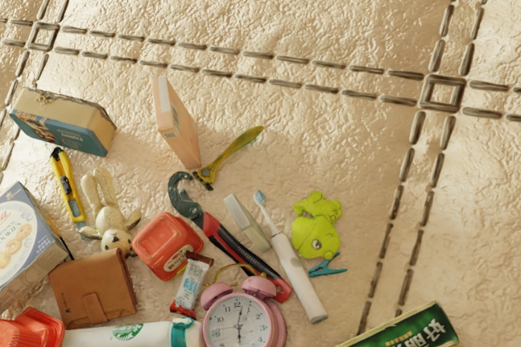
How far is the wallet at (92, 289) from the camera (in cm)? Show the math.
Opposite edges: (55, 300), (131, 279)
Actual size parallel to the image plane ≈ 12.2 cm
Size in the image = √((131 - 55)² + (300 - 279)²) = 79 px
Focal length ≈ 740 px
Distance from the camera = focal length × actual size / size in the image = 740 × 12.2 / 79 = 114.3 cm
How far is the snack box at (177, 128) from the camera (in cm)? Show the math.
Opposite edges: (152, 87), (201, 166)
Actual size parallel to the image plane ≈ 14.1 cm
Size in the image = √((201 - 152)² + (166 - 87)²) = 93 px
Distance from the camera = focal length × actual size / size in the image = 740 × 14.1 / 93 = 112.2 cm
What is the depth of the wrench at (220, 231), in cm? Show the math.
Opposite edges: (171, 175), (284, 302)
Actual size parallel to the image plane ≈ 25.8 cm
Size in the image = √((284 - 171)² + (302 - 175)²) = 170 px
Distance from the camera = focal length × actual size / size in the image = 740 × 25.8 / 170 = 112.3 cm
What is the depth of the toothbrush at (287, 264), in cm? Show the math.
Opposite edges: (254, 193), (320, 320)
Actual size parallel to the image plane ≈ 21.1 cm
Size in the image = √((320 - 254)² + (320 - 193)²) = 143 px
Distance from the camera = focal length × actual size / size in the image = 740 × 21.1 / 143 = 109.2 cm
